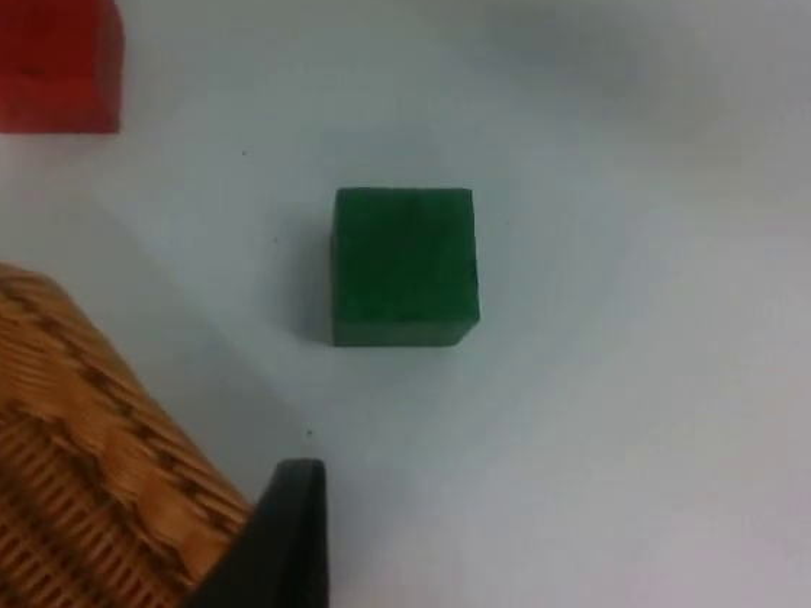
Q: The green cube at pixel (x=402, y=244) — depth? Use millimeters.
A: Somewhere near 306 mm.
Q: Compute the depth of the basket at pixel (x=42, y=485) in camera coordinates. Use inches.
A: About 12.3 in from the camera.
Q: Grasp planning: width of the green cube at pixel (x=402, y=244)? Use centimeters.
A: The green cube at pixel (x=402, y=244): about 5.0 cm.
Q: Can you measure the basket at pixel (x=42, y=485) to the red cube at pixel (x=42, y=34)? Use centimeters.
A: Estimated: 16.1 cm.
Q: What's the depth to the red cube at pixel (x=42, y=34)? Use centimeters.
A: 32.4 cm from the camera.
